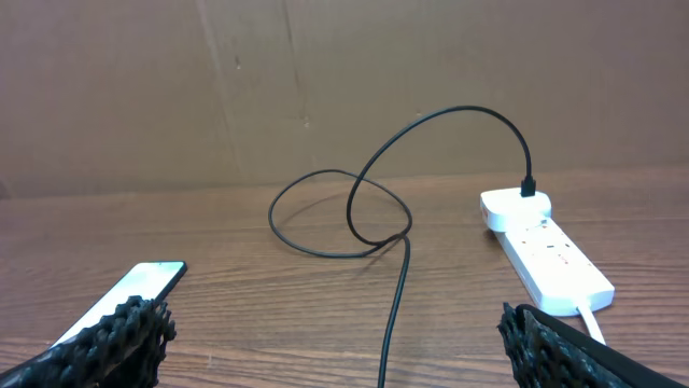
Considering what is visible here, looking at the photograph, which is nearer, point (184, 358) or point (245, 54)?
point (184, 358)

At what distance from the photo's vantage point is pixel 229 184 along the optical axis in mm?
700

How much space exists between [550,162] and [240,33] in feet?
1.806

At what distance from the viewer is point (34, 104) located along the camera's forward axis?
0.709 m

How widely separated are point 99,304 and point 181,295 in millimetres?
92

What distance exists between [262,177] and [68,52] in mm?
424

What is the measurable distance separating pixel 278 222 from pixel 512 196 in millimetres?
324

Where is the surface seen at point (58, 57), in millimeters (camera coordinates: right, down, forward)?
(-533, -253, 652)

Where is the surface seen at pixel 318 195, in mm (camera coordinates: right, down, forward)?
(-40, 6, 604)

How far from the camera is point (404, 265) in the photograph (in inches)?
14.05

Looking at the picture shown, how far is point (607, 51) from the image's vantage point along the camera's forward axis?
492mm

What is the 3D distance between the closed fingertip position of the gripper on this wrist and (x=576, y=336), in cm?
5.4

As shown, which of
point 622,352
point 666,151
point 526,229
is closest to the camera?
point 622,352

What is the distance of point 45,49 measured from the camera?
64.9 centimetres

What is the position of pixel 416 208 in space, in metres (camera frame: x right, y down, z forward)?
(0.110, 0.024, 0.517)

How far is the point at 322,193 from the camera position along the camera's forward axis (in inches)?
23.87

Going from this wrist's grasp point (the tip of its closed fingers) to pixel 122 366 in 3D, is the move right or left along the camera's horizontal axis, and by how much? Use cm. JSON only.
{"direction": "left", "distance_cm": 4.8}

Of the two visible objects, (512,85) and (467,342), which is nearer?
(467,342)

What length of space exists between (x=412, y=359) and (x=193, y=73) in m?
0.572

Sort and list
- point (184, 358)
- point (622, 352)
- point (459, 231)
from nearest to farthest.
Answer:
point (622, 352), point (184, 358), point (459, 231)

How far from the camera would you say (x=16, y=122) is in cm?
74.0

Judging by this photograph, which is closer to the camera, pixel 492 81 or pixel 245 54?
pixel 492 81

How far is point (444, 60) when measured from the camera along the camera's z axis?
534mm

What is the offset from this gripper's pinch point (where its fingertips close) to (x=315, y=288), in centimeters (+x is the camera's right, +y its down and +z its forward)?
(-2.8, 7.1, 29.2)

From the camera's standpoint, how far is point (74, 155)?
0.749 m

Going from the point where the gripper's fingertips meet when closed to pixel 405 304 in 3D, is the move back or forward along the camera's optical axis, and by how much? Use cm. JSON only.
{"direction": "forward", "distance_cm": 25.3}

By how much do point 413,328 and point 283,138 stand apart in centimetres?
42.3
